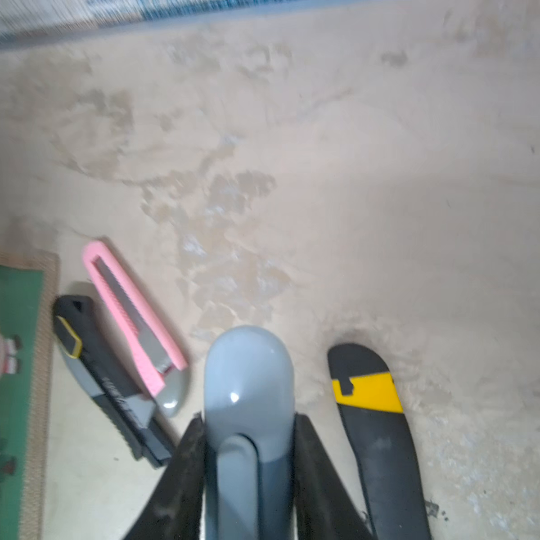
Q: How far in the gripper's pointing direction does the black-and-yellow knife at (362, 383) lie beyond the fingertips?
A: About 83 mm along the axis.
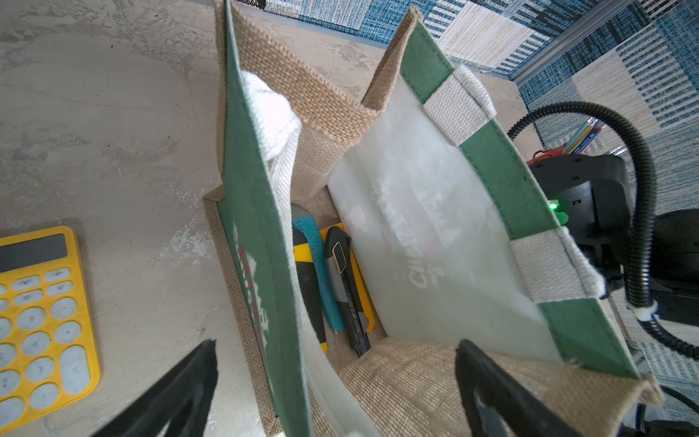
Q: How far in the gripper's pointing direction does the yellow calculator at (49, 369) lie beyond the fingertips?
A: About 60 mm along the axis.
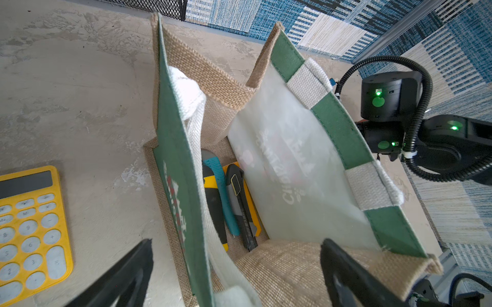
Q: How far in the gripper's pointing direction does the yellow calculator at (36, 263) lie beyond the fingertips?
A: About 62 mm along the axis.
